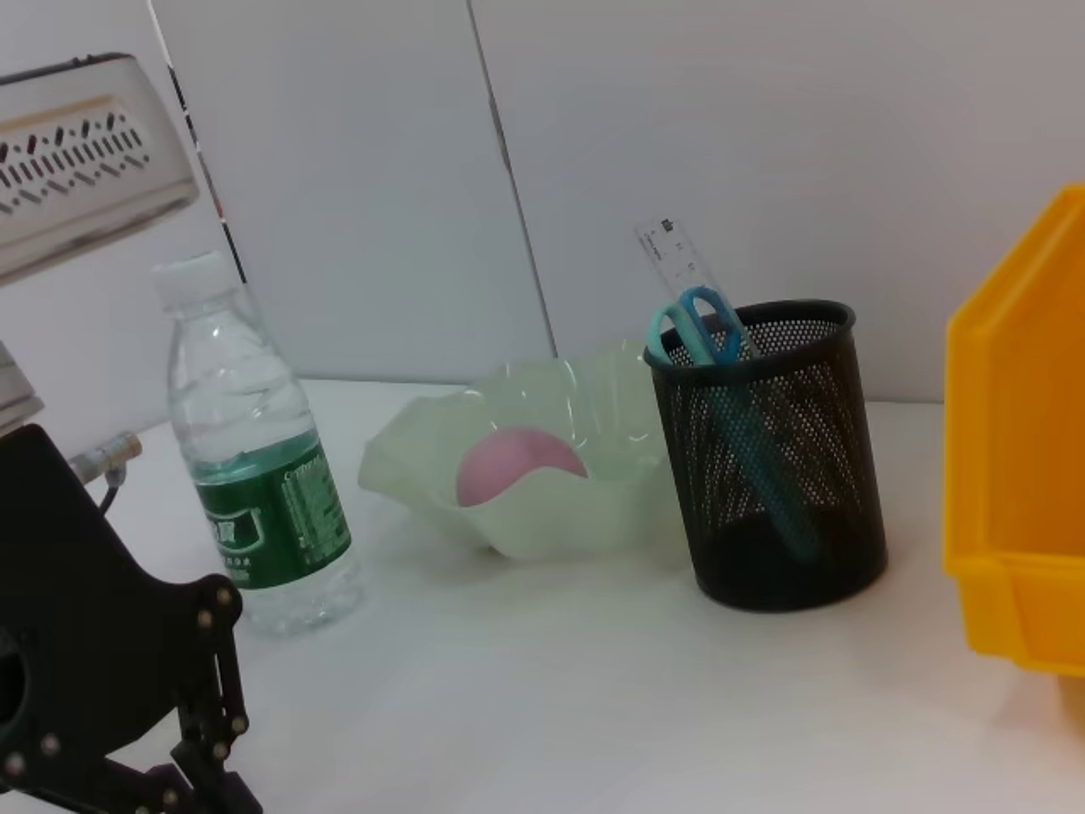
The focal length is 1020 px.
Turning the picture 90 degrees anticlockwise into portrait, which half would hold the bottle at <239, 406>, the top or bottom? Bottom.
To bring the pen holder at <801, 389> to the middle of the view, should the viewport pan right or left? Right.
